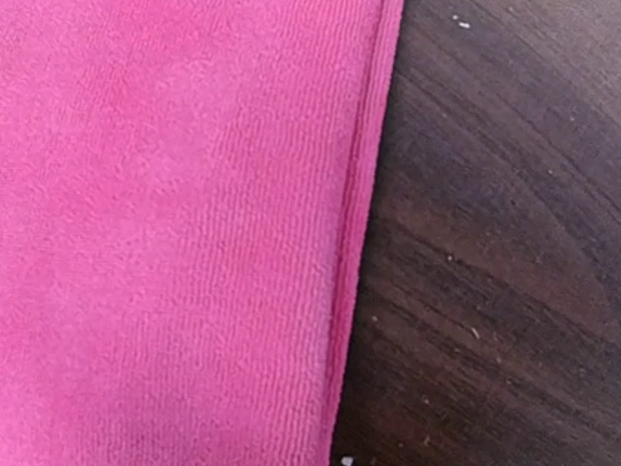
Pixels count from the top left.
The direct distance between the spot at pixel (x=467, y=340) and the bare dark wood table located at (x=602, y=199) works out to 2.3 inches.
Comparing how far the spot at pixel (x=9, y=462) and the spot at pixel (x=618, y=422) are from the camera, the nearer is the spot at pixel (x=9, y=462).
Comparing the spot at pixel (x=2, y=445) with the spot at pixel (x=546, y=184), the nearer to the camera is the spot at pixel (x=2, y=445).
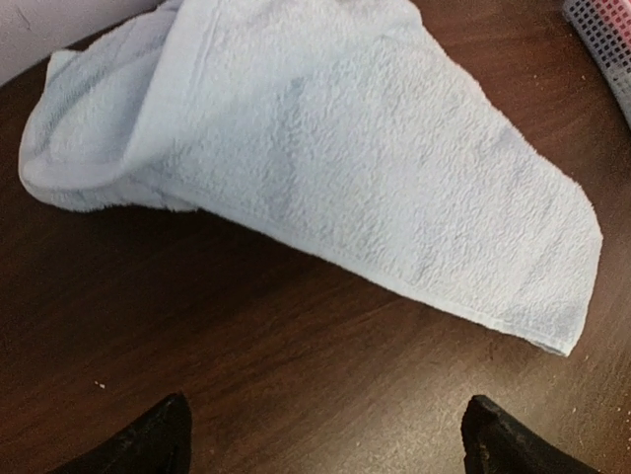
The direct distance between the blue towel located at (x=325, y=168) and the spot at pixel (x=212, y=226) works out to 2.4 inches.
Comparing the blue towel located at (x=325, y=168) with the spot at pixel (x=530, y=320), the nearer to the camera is the blue towel located at (x=325, y=168).
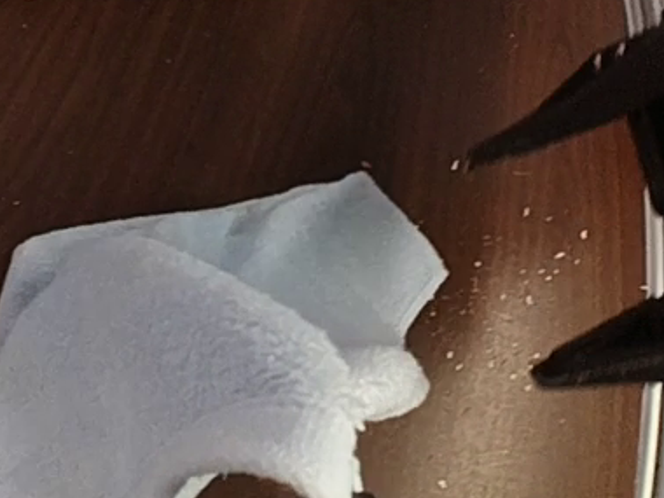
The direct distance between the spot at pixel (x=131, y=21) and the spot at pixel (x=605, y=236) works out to 15.9 inches.
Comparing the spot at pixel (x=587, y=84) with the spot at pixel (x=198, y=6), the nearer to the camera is the spot at pixel (x=587, y=84).
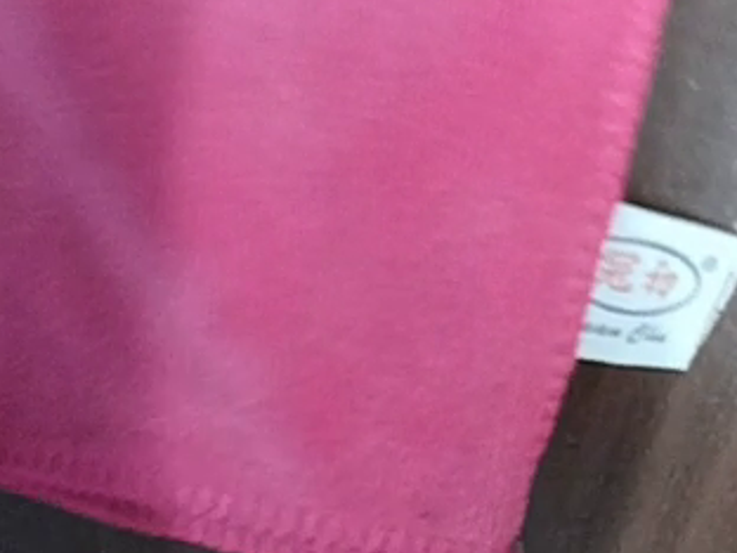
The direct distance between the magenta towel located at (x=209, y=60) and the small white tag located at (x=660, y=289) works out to 3.0 inches.
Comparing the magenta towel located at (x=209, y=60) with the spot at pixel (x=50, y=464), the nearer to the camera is the magenta towel located at (x=209, y=60).
